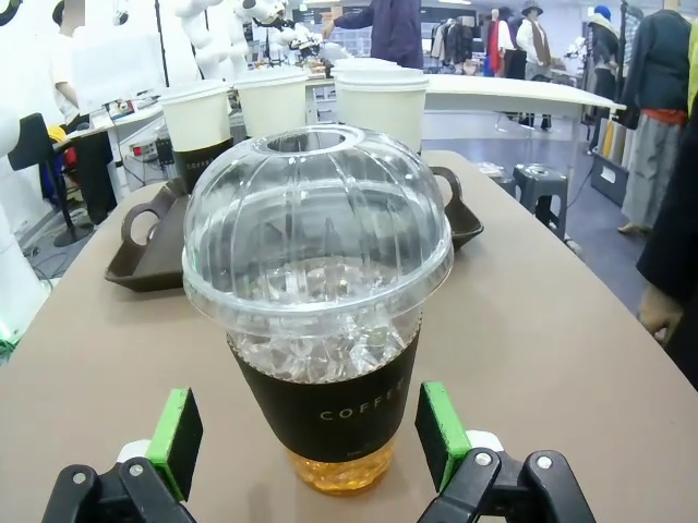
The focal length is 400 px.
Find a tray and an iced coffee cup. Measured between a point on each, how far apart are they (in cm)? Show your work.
Tray: pixel (142, 262), depth ~ 40.5 cm
Iced coffee cup: pixel (319, 250), depth ~ 10.1 cm
Offset in the image plane ~ 22.6 cm
Depth offset = 40.5 - 10.1 = 30.4 cm
Straight-line distance = sqrt(offset in the image plane**2 + depth offset**2) = sqrt(22.6**2 + 30.4**2) = 37.9 cm
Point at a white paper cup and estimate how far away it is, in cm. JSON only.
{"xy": [273, 93], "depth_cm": 40.4}
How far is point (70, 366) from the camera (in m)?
0.276
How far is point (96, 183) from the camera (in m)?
2.368
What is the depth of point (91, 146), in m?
2.220
